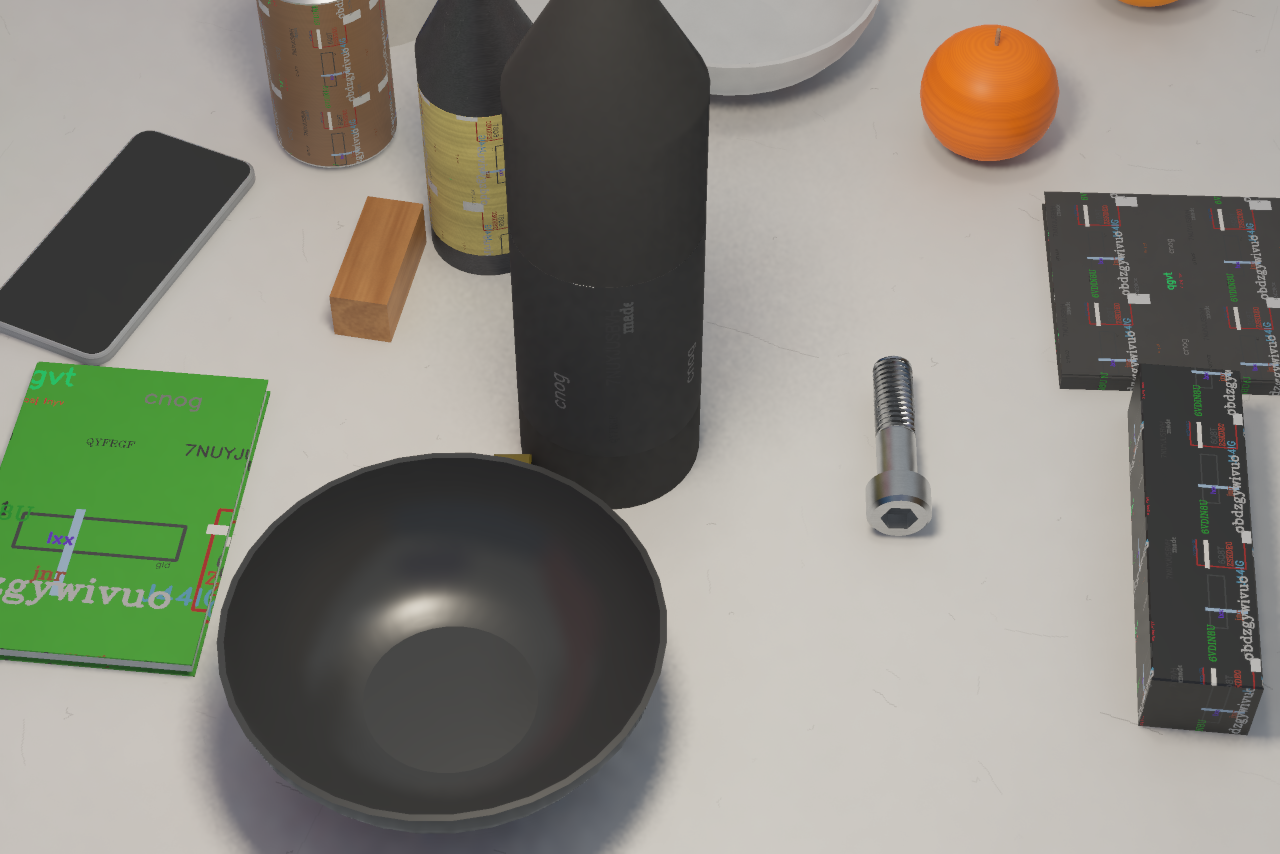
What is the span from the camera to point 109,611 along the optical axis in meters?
1.104

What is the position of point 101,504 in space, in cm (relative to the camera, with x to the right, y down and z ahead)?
(-25.6, 3.7, 114.4)

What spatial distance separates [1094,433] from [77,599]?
1.626 ft

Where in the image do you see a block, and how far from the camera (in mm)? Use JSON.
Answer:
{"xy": [378, 269], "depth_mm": 1219}

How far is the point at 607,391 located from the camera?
3.572ft

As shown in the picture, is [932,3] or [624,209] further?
[932,3]

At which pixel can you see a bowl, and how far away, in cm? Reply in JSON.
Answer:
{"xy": [442, 641], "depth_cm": 110.1}

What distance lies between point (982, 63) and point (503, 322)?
0.940 ft

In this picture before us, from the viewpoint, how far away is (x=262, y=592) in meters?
1.071

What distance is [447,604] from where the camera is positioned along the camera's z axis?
1112mm

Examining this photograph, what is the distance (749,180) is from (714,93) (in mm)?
53

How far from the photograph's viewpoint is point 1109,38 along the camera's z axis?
137.6 centimetres

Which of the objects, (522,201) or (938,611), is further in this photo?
(938,611)

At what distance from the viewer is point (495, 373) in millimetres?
1211

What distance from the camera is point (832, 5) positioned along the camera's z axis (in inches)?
54.02

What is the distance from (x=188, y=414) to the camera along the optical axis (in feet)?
3.873

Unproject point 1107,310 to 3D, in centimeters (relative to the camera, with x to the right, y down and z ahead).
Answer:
(23.8, -5.9, 122.5)

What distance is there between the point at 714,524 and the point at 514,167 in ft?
0.739

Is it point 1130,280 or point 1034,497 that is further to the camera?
point 1130,280
